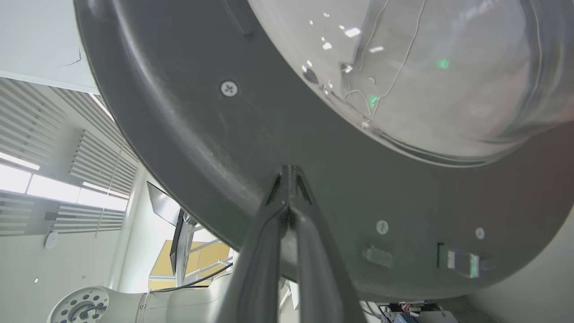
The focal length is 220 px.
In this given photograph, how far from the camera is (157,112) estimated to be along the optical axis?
4.69 inches
